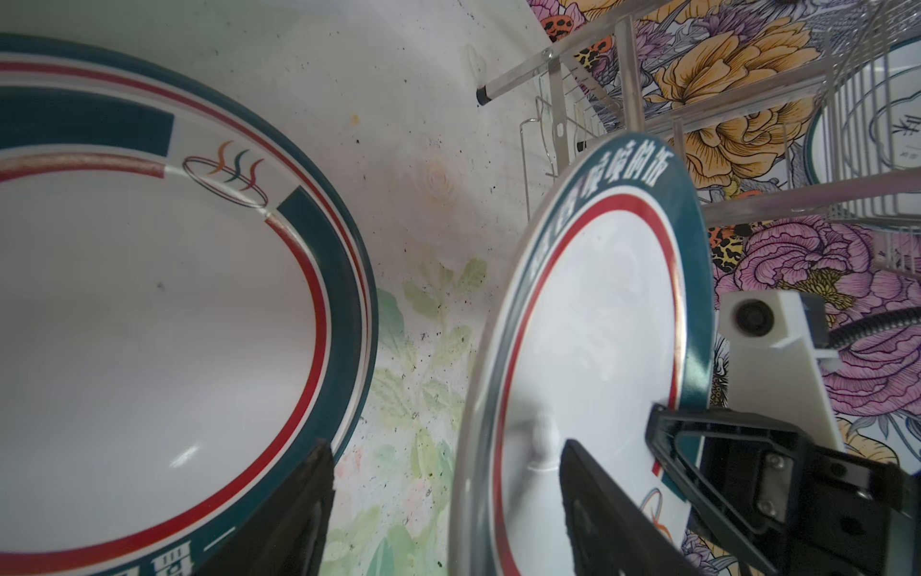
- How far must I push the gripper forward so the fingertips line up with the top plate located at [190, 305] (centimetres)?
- 6.5 centimetres from the fingertips.
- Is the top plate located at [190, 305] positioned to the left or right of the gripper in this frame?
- Easy: left.
